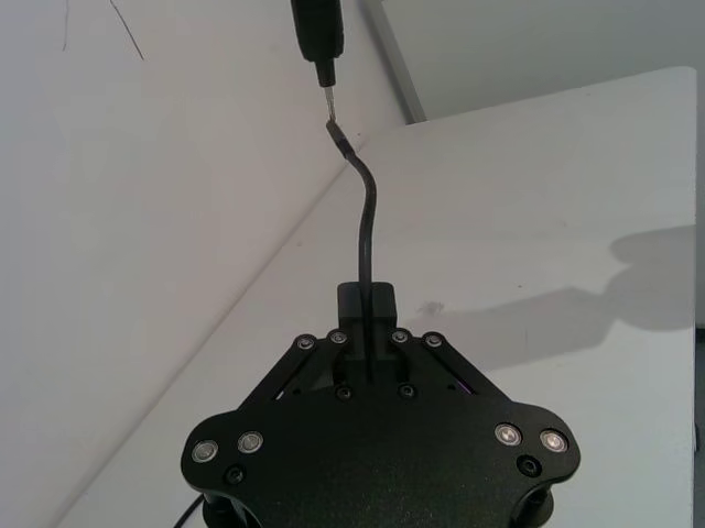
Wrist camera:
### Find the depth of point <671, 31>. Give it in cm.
Roughly 67.3 centimetres.

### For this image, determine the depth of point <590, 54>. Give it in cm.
74.2 centimetres or so.

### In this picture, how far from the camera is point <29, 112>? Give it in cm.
About 40.4 centimetres.

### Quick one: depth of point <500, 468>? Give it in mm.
93 millimetres.

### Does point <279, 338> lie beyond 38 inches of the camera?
No.

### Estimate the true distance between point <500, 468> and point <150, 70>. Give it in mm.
Looks like 561 millimetres.

